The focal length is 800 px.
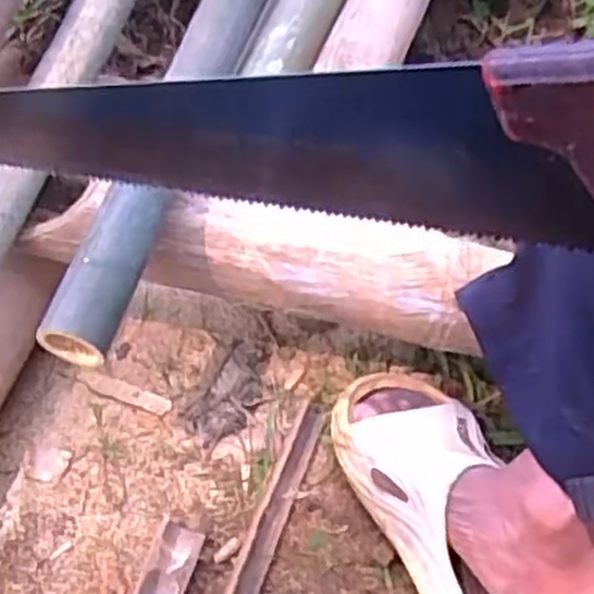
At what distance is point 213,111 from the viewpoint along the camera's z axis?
35.8 cm

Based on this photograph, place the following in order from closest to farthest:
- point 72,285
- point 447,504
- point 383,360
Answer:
point 72,285
point 447,504
point 383,360

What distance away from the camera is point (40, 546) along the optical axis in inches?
24.87

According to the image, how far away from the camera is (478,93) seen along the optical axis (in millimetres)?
327

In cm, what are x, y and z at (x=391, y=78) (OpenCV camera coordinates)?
(3.6, -8.6, 32.8)

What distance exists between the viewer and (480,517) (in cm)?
58.5

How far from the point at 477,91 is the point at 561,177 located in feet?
0.191

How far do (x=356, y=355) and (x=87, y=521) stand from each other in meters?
0.283

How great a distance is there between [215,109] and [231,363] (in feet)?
1.327

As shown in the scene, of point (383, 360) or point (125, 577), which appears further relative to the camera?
point (383, 360)

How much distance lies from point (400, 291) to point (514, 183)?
298 mm

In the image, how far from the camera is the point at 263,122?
36.3 cm

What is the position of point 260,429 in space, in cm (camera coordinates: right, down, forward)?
(-3.4, 11.5, 70.8)

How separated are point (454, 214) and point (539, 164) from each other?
2.03 inches

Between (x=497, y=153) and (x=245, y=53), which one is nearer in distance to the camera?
(x=497, y=153)

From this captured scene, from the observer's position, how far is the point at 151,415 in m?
0.694

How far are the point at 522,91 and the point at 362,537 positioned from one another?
455 millimetres

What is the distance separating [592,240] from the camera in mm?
386

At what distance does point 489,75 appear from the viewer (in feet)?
1.027

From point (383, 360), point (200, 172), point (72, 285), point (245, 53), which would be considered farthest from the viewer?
point (383, 360)

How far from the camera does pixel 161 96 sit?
356 millimetres

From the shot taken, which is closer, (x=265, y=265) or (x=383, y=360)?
(x=265, y=265)

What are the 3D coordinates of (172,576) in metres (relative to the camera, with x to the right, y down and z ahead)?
(-0.097, 0.215, 0.615)
